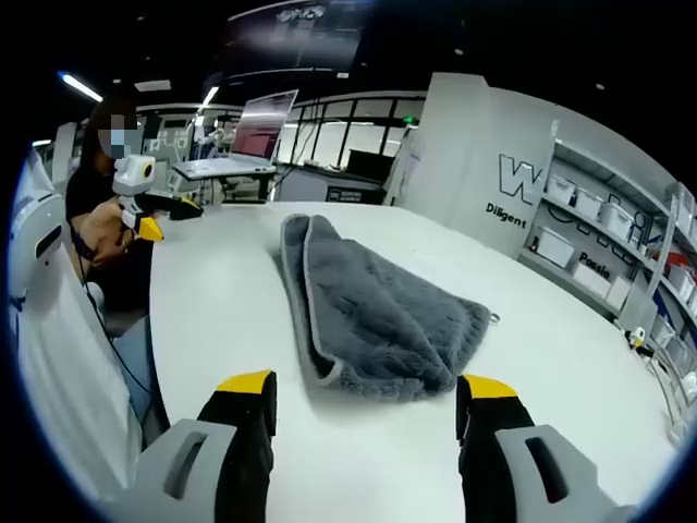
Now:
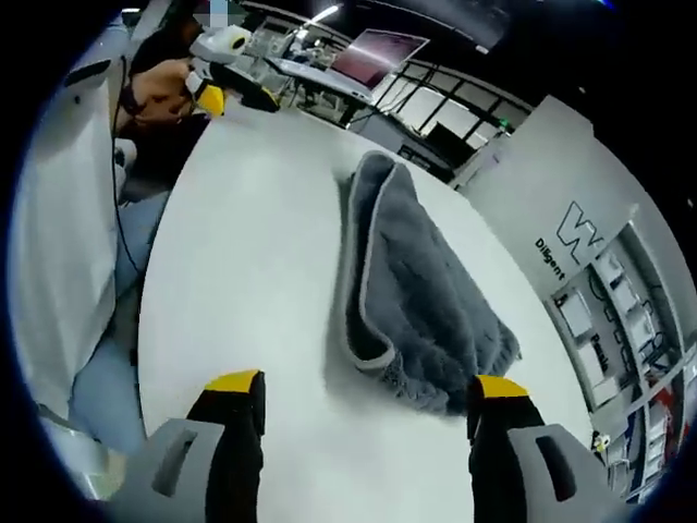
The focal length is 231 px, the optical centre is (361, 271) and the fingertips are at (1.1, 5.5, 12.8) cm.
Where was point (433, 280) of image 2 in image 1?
[368, 301]
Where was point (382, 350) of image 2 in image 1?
[332, 366]
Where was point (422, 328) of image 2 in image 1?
[375, 340]
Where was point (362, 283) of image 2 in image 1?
[312, 328]
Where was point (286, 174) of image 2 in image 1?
[231, 267]
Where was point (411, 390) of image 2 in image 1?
[373, 387]
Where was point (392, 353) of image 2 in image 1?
[340, 365]
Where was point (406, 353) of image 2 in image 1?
[366, 363]
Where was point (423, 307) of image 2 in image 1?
[367, 324]
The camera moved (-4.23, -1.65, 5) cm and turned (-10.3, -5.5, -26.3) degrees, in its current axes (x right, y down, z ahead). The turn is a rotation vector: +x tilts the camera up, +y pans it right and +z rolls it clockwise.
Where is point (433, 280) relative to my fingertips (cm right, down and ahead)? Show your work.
In image 1: (368, 301)
Lens distortion: small
Without the rotation = (368, 301) rotated by (10.3, 5.5, 26.3) degrees = (385, 266)
Shift in x = 385 − 433 = -48 px
Pixels from centre = 385 − 361 = 24 px
Depth = (focal length × move right − pixels from centre × move ahead) ÷ shift = (231 × (-4.23) − 24 × 5) ÷ (-48) = (-977.13 − 120) ÷ (-48) = -1097.13 ÷ (-48) = 22.9 cm
Right of the camera ≈ 7.4 cm
Down from the camera ≈ 1.0 cm
Offset = (right, down, depth) − fingertips = (7.4, 1.0, 22.9) − (1.1, 5.5, 12.8) = (6.3, -4.5, 10.1) cm
Between the fingers? no
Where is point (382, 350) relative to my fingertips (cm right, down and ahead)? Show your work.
In image 1: (332, 366)
Lens distortion: too large to triangulate
Estimated depth ≈ 13.9 cm
Right of the camera ≈ 1.3 cm
Down from the camera ≈ 5.0 cm
Offset = (right, down, depth) − fingertips = (1.3, 5.0, 13.9) − (1.1, 5.5, 12.8) = (0.2, -0.5, 1.1) cm
Between the fingers? maybe
